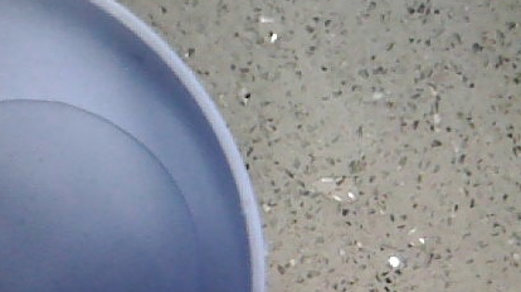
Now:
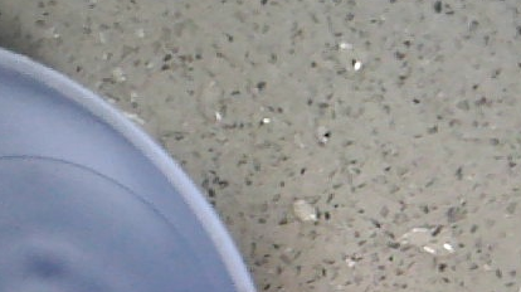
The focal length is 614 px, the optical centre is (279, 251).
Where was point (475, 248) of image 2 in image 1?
[372, 196]
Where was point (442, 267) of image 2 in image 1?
[345, 212]
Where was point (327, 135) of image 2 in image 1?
[248, 96]
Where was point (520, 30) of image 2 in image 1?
[410, 11]
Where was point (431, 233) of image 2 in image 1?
[336, 182]
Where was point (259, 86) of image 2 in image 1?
[189, 52]
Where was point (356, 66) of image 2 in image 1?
[273, 37]
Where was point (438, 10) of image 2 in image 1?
out of view
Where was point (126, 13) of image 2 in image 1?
out of view
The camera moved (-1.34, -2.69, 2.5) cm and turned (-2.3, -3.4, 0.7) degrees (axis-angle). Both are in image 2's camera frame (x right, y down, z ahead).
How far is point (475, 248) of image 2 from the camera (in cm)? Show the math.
Match in image 1: (372, 196)
Lens distortion: small
Without the rotation = (372, 196) rotated by (2.3, 3.4, -0.7) degrees = (409, 169)
Shift in y = 169 − 248 = -79 px
Pixels from centre = 169 − 251 = -82 px
Depth = (focal length × move down − pixels from centre × move ahead) / shift = (614 × (-2.69) − (-82) × 2.5) / (-79) = (-1651.66 − (-205)) / (-79) = -1446.66 / (-79) = 18.3 cm
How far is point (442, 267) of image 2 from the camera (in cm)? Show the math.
Match in image 1: (345, 212)
Lens distortion: small
Without the rotation = (345, 212) rotated by (2.3, 3.4, -0.7) degrees = (382, 186)
Shift in y = 186 − 267 = -81 px
Pixels from centre = 186 − 251 = -65 px
Depth = (focal length × move down − pixels from centre × move ahead) / shift = (614 × (-2.69) − (-65) × 2.5) / (-81) = (-1651.66 − (-162.5)) / (-81) = -1489.16 / (-81) = 18.4 cm
